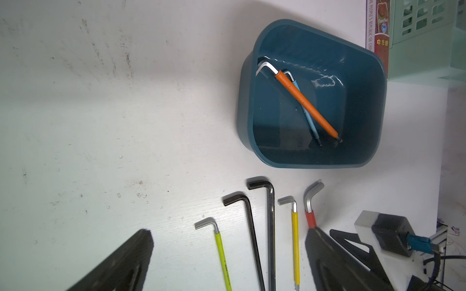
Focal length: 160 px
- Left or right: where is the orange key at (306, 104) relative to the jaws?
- right
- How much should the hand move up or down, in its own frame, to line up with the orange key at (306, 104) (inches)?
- 0.8 inches up
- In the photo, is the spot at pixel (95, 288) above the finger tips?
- no
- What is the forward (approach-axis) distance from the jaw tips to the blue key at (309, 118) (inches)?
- approximately 8.3 inches
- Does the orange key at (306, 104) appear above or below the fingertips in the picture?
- above
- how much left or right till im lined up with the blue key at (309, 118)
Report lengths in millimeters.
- 139 millimeters to the right
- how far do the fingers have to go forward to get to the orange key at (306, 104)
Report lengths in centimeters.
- approximately 20.2 centimeters
